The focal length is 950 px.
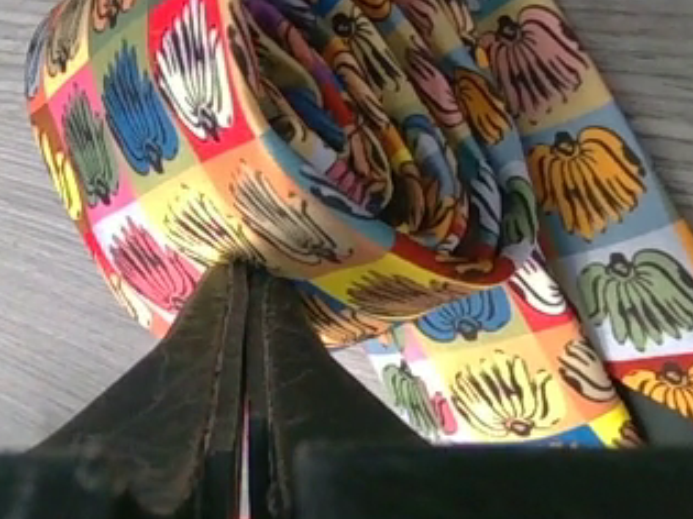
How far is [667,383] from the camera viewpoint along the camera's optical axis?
158 millimetres

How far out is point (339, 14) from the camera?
0.441 ft

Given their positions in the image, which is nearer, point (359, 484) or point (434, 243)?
point (359, 484)

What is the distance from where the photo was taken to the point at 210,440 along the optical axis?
81 millimetres

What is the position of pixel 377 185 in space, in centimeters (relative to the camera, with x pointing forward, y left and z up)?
(12.9, -0.4, 1.0)

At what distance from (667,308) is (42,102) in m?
0.105

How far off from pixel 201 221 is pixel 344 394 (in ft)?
0.158

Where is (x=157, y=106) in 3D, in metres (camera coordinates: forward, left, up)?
(0.130, 0.026, 0.021)

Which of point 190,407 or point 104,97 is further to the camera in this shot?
point 104,97

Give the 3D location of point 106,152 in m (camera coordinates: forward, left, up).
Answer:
(0.141, 0.037, 0.016)

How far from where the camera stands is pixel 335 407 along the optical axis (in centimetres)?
9.1

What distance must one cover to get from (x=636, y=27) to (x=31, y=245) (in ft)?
0.613

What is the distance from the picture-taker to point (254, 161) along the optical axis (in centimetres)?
12.2

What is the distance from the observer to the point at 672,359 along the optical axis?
0.156m

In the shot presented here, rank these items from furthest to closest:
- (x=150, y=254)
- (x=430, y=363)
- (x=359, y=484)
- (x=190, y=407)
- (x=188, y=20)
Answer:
1. (x=430, y=363)
2. (x=150, y=254)
3. (x=188, y=20)
4. (x=190, y=407)
5. (x=359, y=484)

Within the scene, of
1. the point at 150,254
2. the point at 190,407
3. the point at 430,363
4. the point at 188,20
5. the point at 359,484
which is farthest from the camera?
the point at 430,363

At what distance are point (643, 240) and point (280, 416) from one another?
3.34 inches

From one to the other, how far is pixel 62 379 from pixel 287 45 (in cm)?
19.4

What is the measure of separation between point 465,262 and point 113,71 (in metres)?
0.058

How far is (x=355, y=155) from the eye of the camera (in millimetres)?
128

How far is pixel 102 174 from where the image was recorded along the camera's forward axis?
0.474 ft

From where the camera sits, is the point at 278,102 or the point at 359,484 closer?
the point at 359,484

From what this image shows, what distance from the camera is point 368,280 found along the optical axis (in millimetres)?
132
